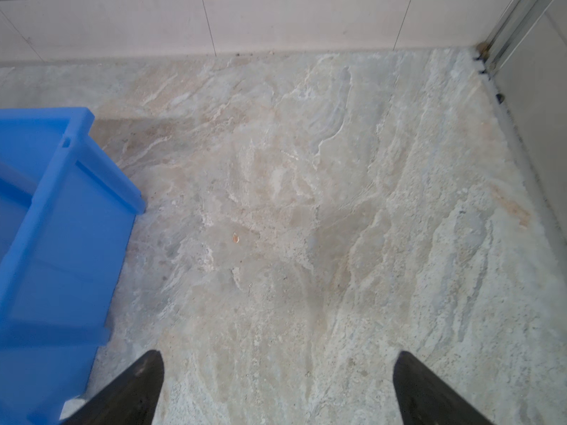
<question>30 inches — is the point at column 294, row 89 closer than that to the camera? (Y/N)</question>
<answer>Y</answer>
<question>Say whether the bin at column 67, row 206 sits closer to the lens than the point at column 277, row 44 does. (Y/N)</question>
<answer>Y</answer>
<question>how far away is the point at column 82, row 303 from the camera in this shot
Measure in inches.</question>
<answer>8.3 inches</answer>
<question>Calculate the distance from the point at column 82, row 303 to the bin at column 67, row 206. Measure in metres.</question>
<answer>0.084 metres</answer>
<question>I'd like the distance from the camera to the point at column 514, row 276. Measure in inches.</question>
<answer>9.6 inches</answer>
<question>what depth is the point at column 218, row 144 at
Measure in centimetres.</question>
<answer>33.2 centimetres</answer>
